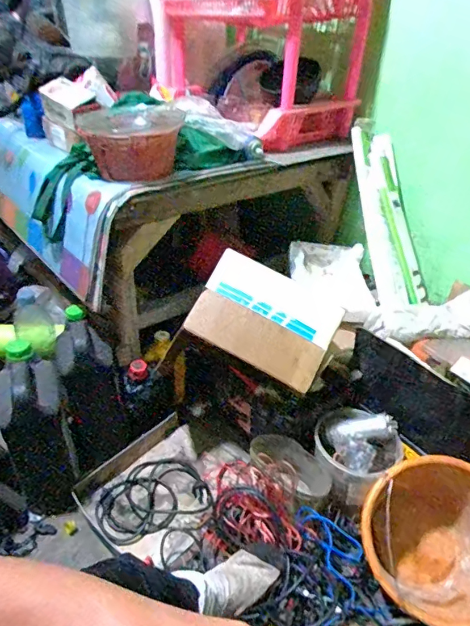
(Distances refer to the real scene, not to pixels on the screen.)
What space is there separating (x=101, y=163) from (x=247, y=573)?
808 mm

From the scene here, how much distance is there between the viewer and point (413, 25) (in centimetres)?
99.8

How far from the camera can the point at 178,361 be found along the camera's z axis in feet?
3.485

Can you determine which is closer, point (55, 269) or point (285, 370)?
point (285, 370)

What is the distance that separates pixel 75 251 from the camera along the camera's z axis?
872mm

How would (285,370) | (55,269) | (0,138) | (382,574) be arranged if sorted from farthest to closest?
(0,138), (55,269), (285,370), (382,574)

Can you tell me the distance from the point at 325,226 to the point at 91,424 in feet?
2.632

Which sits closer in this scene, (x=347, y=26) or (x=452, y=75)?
(x=452, y=75)

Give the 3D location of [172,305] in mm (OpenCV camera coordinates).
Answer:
(-155, -18, 1079)

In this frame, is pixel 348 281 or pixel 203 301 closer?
pixel 203 301

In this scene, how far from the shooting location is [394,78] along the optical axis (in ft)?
3.501

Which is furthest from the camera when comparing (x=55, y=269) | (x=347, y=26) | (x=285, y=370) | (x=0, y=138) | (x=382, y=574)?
(x=0, y=138)

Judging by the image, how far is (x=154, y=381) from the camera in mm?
1031

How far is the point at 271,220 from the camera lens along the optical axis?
1119mm

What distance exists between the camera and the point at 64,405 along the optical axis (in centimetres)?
88.9

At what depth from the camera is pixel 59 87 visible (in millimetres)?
1032

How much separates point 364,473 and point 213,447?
385 mm

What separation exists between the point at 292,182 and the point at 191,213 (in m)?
0.288

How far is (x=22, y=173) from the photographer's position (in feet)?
3.207

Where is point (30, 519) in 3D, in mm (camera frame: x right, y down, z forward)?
(-411, 416, 867)

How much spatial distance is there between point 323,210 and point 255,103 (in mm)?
322

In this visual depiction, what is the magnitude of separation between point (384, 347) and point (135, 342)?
551 millimetres

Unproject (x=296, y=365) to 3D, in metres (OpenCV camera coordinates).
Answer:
(0.115, 0.099, 0.842)
